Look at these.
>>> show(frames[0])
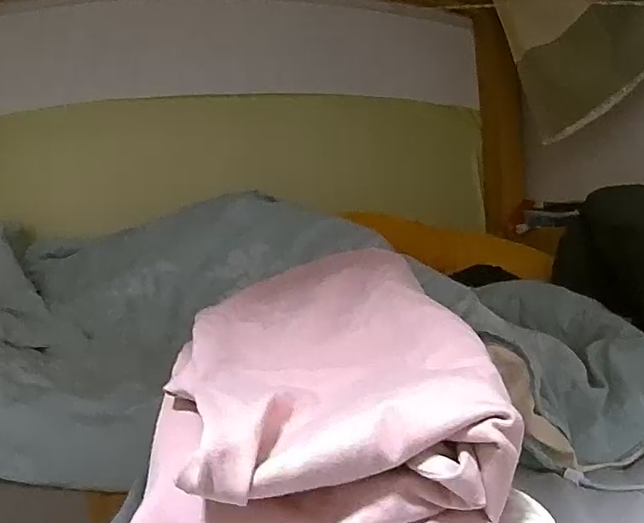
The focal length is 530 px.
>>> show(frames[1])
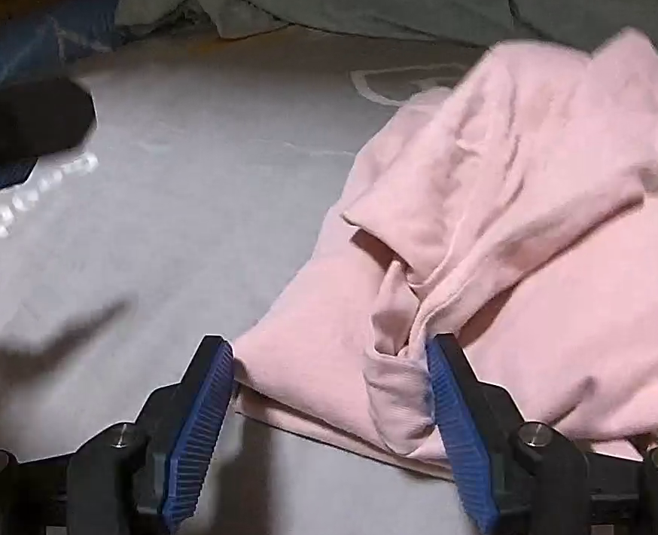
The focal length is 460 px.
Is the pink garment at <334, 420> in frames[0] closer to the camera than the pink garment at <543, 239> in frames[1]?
No.
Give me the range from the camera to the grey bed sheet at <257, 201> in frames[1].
About 23.7 centimeters.
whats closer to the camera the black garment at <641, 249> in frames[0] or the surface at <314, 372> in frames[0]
The surface at <314, 372> in frames[0].
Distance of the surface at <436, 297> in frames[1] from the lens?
About 12.7 centimeters.
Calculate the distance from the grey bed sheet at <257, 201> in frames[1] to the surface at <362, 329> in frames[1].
About 12.5 centimeters.
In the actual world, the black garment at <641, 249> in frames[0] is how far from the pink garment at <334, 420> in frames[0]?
About 48.1 centimeters.
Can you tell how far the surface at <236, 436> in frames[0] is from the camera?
About 15.9 centimeters.
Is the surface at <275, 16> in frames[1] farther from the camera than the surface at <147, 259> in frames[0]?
No.
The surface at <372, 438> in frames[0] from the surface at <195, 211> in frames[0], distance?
About 75.0 centimeters.
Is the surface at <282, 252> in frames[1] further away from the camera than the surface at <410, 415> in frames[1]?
Yes.
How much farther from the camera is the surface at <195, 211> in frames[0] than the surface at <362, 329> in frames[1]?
72.4 centimeters.
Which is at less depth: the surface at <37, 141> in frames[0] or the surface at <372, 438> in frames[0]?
The surface at <372, 438> in frames[0].
